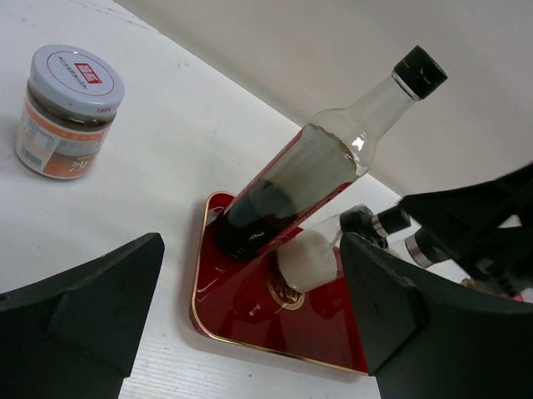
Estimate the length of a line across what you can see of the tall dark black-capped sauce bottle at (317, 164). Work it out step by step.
Actual size ≈ 24.5 cm
Opposite edges: (225, 252), (431, 58)
Apparent size = sqrt((431 - 225)^2 + (252 - 58)^2) = 283 px
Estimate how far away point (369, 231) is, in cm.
30.8
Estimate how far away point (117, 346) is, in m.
0.104
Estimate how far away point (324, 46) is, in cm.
56.7
